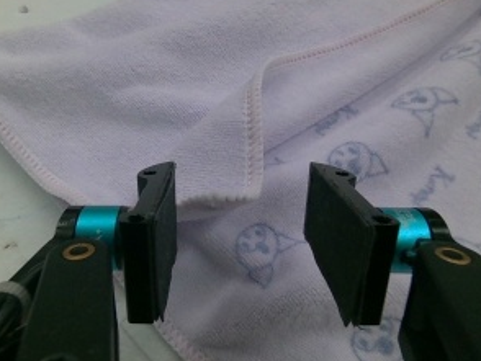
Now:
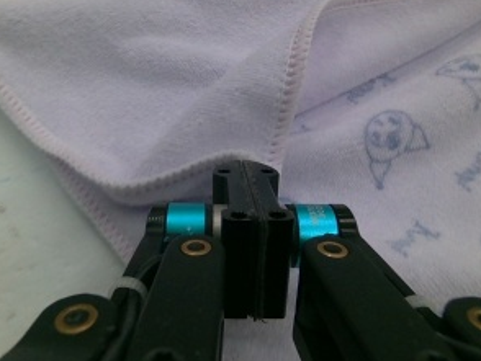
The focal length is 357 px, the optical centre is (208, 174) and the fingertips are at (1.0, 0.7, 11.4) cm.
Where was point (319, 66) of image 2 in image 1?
[281, 107]
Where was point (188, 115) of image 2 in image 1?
[174, 154]
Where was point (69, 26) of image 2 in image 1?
[69, 82]
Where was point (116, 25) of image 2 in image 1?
[110, 78]
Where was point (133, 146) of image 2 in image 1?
[127, 183]
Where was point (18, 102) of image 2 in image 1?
[27, 150]
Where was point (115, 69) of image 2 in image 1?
[109, 116]
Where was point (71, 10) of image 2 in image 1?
[70, 69]
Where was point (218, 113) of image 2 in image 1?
[198, 153]
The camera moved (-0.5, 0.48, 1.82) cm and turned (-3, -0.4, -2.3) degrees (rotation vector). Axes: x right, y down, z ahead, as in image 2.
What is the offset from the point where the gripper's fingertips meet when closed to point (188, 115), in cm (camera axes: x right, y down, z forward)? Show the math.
Same point in image 1: (174, 154)
Lens distortion: small
Corrected for the turn = (174, 154) rotated by (3, 0.4, 2.3) degrees = (178, 134)
Parallax in y = 134 - 115 = 19 px
Pixels from centre = 134 - 174 = -40 px
Depth = (focal length * move down - pixels from centre * move ahead) / parallax = (357 * 0.48 - (-40) * 1.82) / 19 = (171.36 - (-72.8)) / 19 = 244.16 / 19 = 12.9 cm
Right of the camera = (x - centre x) * depth / focal length = (188 - 208) * 12.9 / 357 = -0.7 cm
Down from the camera = (y - centre y) * depth / focal length = (115 - 174) * 12.9 / 357 = -2.1 cm
From the fingertips = (right, down, depth) - fingertips = (-0.7, -2.1, 12.9) - (1.0, 0.7, 11.4) = (-1.7, -2.8, 1.5) cm
If I closed now, would that point be between the fingertips? no
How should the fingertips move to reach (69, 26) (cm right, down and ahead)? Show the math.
Same point in image 1: (69, 82)
Lens distortion: small
Corrected for the turn = (69, 82) rotated by (3, 0.4, 2.3) degrees = (74, 56)
Parallax in y = 56 - 26 = 30 px
Pixels from centre = 56 - 174 = -118 px
Depth = (focal length * move down - pixels from centre * move ahead) / parallax = (357 * 0.48 - (-118) * 1.82) / 30 = (171.36 - (-214.76)) / 30 = 386.12 / 30 = 12.9 cm
Right of the camera = (x - centre x) * depth / focal length = (69 - 208) * 12.9 / 357 = -5.0 cm
Down from the camera = (y - centre y) * depth / focal length = (26 - 174) * 12.9 / 357 = -5.3 cm
From the fingertips = (right, down, depth) - fingertips = (-5.0, -5.3, 12.9) - (1.0, 0.7, 11.4) = (-6.0, -6.0, 1.5) cm
If I closed now, would that point be between the fingertips? no
